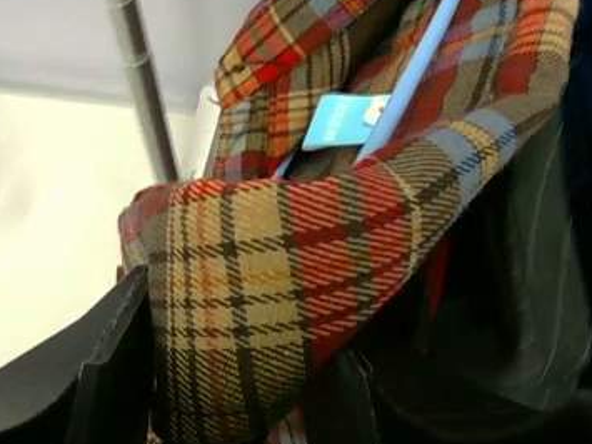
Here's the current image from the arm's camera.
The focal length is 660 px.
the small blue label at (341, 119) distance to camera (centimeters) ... 16
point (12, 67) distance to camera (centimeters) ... 82
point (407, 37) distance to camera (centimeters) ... 16
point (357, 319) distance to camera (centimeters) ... 10
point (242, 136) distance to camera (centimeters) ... 18
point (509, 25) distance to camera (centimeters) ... 13
